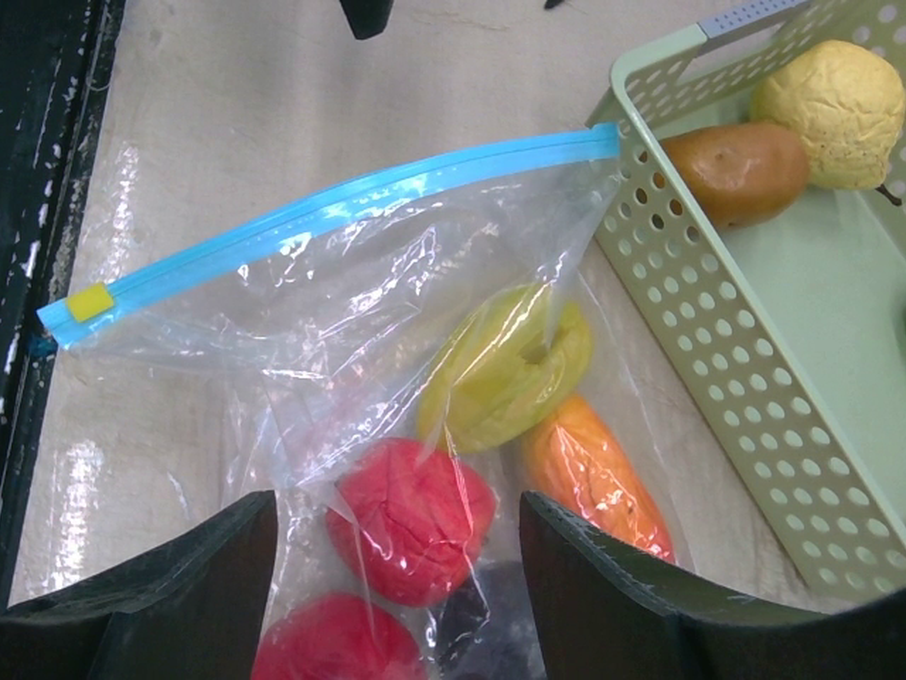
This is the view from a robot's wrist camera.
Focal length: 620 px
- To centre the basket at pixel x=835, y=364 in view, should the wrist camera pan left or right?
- right
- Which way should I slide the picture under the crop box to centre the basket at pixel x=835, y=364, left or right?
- left
